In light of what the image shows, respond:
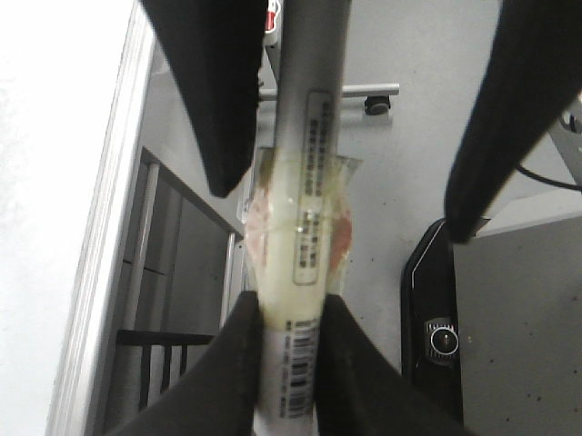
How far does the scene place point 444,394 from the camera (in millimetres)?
821

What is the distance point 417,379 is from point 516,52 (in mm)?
899

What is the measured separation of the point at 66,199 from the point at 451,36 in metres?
1.19

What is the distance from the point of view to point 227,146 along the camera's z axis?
0.10 meters

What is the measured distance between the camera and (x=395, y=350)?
0.98 metres

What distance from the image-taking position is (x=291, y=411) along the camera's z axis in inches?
4.16

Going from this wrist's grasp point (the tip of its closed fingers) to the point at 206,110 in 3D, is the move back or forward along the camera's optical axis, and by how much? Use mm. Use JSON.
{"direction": "back", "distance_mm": 25}

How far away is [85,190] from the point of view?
27.2 centimetres

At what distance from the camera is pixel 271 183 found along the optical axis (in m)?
0.10

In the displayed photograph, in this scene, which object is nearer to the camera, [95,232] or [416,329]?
[95,232]

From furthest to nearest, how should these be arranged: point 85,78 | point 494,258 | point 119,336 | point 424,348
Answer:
point 424,348, point 494,258, point 119,336, point 85,78

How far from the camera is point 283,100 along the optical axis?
9.8 centimetres

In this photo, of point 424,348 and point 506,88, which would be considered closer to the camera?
point 506,88

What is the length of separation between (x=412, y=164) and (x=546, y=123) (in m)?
1.07

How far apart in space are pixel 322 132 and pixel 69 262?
21.5cm

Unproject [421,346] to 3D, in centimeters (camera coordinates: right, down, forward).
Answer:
(25.1, 28.4, 87.2)

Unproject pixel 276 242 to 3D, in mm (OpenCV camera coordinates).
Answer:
(-3, 10, 101)

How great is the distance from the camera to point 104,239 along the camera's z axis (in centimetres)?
26.9

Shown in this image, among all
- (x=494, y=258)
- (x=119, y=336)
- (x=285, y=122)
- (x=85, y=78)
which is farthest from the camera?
(x=494, y=258)

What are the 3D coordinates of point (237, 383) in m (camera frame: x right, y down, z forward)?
(-0.009, 0.030, 0.074)

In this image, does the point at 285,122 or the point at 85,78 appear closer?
the point at 285,122

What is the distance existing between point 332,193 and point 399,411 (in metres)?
0.05

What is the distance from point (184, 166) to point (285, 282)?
1.287ft

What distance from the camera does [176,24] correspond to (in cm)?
8.1

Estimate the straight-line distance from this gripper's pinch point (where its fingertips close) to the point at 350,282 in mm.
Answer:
952

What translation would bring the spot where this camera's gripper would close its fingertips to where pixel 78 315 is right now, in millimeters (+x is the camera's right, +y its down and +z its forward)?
(-119, 32, 137)

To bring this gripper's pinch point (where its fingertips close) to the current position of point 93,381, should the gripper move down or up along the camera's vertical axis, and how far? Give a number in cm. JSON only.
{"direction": "down", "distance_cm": 6.7}
